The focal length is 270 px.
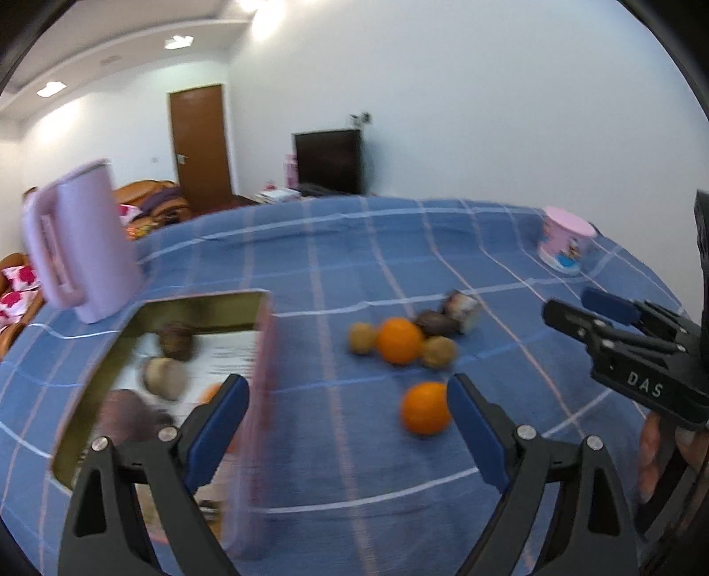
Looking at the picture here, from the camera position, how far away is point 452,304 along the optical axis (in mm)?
233

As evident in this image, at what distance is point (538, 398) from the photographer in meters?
0.167

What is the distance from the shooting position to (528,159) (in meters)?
0.818

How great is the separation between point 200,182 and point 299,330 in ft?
13.929

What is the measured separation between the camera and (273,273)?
1.113 ft

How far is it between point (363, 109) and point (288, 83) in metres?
1.088

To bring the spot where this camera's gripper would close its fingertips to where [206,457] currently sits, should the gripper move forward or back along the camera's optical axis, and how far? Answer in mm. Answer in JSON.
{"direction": "back", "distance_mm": 66}

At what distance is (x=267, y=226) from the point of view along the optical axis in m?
0.375

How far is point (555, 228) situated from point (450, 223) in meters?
0.179

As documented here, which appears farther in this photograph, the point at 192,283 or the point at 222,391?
the point at 192,283

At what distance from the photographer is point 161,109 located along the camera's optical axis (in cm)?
241.2

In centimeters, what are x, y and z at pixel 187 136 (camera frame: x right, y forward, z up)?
(-232.3, 290.2, 243.4)

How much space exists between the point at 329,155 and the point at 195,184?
289.7 centimetres

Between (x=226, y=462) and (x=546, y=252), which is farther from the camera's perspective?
(x=546, y=252)

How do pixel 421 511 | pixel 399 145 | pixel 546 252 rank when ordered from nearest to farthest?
pixel 421 511
pixel 546 252
pixel 399 145

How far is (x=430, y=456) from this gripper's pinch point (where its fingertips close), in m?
0.082

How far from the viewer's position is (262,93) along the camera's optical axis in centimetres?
221.2

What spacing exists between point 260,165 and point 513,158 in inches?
112.39

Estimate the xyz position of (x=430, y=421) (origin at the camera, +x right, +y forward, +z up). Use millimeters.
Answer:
(50, 147, -71)

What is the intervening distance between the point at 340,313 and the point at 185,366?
0.157 metres

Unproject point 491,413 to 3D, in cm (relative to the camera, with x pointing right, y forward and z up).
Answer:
(4.7, 7.4, -3.6)

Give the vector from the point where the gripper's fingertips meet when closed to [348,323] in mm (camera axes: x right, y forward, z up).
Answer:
(2, 124, 15)

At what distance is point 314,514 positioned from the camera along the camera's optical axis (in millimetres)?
117

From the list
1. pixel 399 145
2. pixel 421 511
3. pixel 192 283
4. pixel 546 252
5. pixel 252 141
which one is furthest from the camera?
pixel 252 141

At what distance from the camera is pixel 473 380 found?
0.634 ft

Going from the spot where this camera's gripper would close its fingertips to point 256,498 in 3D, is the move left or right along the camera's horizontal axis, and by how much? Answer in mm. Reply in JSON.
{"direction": "left", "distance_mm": 48}

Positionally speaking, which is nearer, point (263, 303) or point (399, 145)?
point (263, 303)
